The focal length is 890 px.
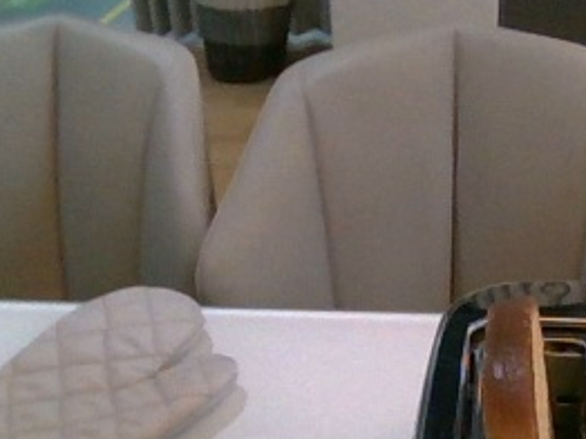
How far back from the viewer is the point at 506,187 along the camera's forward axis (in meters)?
0.885

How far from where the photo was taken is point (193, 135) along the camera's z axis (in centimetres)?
93.1

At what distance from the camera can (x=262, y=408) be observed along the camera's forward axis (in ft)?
2.161

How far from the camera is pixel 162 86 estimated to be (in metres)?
0.951

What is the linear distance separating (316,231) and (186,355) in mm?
230

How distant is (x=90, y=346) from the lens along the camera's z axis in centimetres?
68.9

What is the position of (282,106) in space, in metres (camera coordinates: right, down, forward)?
(-0.008, -0.108, 0.889)

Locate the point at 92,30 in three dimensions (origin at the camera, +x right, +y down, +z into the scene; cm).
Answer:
(-21.3, -20.1, 101.7)

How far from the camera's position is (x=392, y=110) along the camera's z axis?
89.2 centimetres

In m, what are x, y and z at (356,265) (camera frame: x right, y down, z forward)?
(0.065, 0.047, 0.901)

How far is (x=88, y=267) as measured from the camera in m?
1.033

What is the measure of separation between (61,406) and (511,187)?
485 millimetres

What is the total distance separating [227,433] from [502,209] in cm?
39.7

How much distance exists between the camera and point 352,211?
89.4 cm

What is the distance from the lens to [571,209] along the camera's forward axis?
87.0 centimetres
